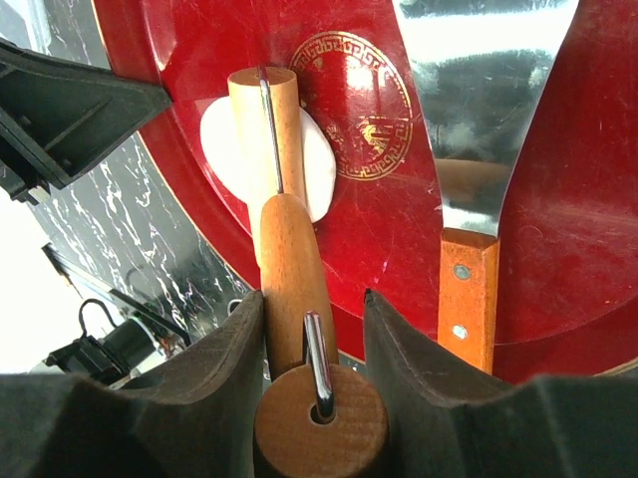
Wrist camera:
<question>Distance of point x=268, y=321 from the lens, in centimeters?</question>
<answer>13.9 cm</answer>
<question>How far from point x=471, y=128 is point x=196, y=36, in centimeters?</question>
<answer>16.1 cm</answer>
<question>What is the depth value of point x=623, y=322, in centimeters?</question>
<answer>16.2 cm</answer>
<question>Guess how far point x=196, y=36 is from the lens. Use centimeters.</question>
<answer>23.3 cm</answer>
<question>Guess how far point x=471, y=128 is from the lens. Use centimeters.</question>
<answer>15.0 cm</answer>
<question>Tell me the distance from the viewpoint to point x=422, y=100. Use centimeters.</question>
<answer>15.7 cm</answer>
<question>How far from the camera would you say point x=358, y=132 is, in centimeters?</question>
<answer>20.1 cm</answer>
